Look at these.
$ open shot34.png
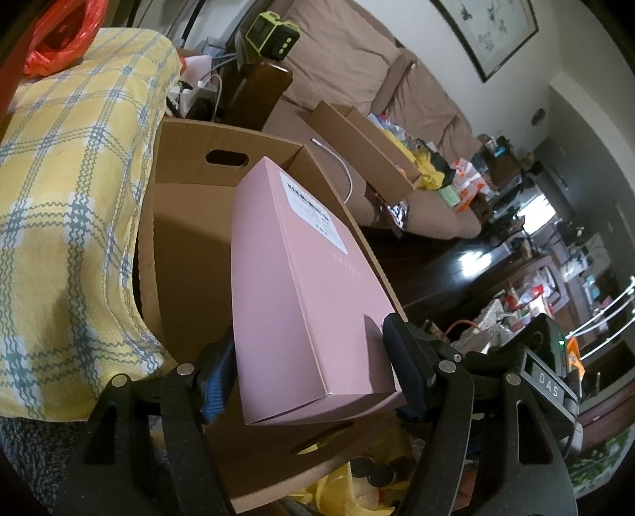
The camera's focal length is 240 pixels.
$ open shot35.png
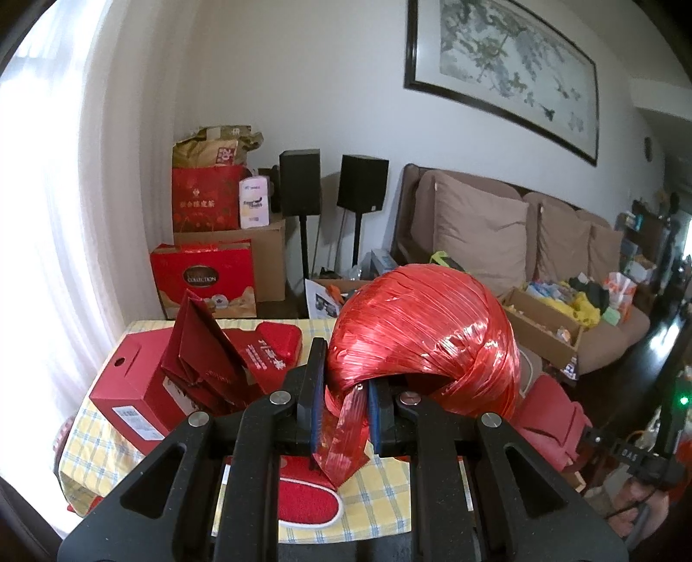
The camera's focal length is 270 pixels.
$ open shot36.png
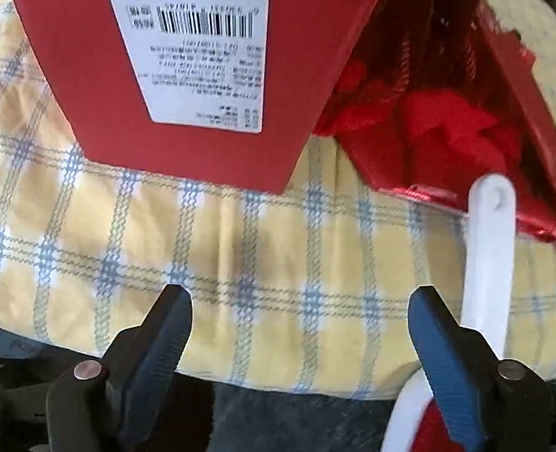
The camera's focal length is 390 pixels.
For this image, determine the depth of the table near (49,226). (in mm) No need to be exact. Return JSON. {"answer_mm": 163}
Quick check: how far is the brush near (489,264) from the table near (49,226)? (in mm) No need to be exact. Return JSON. {"answer_mm": 218}
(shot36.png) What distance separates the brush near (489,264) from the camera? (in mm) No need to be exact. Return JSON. {"answer_mm": 180}
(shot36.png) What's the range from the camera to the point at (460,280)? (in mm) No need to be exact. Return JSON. {"answer_mm": 202}
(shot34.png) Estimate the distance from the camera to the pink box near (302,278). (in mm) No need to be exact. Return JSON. {"answer_mm": 97}
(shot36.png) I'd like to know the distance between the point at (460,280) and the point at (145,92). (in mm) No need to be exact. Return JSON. {"answer_mm": 184}
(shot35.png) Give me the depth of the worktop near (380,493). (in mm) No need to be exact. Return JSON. {"answer_mm": 232}
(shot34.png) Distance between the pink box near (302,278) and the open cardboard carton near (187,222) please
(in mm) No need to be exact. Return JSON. {"answer_mm": 273}
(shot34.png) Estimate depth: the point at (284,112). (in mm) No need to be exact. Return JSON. {"answer_mm": 630}
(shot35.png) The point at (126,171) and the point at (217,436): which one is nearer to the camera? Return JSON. {"answer": "point at (217,436)"}
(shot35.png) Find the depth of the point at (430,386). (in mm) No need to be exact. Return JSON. {"answer_mm": 92}
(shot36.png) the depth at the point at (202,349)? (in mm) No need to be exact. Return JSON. {"answer_mm": 163}
